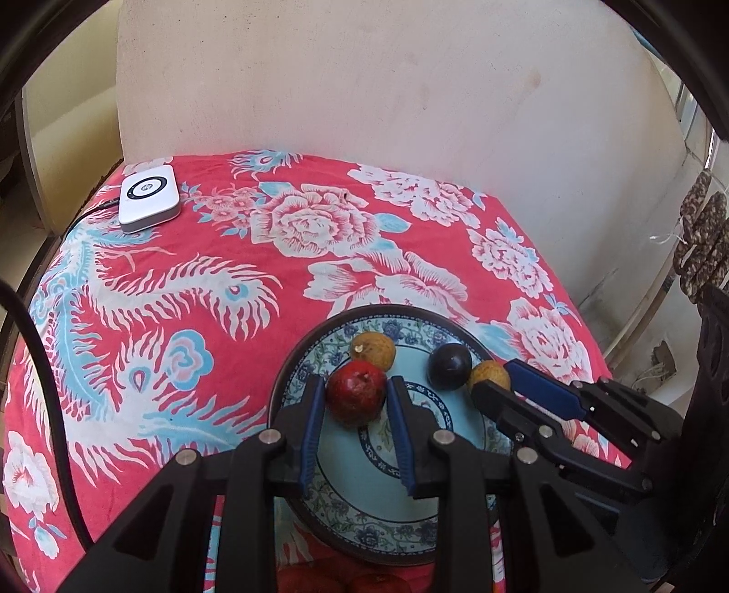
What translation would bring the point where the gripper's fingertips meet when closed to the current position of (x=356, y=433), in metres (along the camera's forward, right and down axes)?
(0.002, 0.003, 0.026)

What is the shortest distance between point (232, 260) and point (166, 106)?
227mm

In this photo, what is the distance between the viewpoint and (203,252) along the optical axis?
0.591ft

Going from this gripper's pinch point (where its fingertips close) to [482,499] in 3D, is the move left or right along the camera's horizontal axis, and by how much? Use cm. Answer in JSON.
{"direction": "right", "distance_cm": 3.2}

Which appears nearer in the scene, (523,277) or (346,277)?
(346,277)

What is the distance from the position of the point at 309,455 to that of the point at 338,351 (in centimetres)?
8.0

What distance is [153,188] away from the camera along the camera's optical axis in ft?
0.622

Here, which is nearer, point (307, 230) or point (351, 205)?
point (307, 230)

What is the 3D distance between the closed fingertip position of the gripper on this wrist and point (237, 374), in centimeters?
6.2

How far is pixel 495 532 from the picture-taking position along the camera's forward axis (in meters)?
0.110

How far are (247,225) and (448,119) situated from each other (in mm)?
283

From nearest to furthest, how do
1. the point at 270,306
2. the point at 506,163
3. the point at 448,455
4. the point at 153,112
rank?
1. the point at 448,455
2. the point at 270,306
3. the point at 153,112
4. the point at 506,163

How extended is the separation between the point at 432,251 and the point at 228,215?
184 mm

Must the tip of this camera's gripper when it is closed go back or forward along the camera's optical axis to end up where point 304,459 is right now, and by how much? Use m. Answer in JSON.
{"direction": "back", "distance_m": 0.057}

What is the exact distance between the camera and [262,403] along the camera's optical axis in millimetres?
133

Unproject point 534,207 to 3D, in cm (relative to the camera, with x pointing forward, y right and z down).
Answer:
(41.9, 34.7, -19.8)

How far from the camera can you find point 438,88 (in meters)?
0.243

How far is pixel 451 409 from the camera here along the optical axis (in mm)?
152

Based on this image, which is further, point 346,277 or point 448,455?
point 346,277

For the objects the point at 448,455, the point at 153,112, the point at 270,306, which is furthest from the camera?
the point at 153,112

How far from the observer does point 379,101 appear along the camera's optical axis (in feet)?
0.837

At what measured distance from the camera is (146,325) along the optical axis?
13.8cm

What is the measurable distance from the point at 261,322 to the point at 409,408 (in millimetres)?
104

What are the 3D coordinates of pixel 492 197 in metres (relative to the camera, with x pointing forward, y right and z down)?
(0.388, 0.231, -0.188)

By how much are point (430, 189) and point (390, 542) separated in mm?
366

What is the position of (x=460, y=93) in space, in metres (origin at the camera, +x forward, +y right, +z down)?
(0.248, 0.136, -0.273)

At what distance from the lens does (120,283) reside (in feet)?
0.478
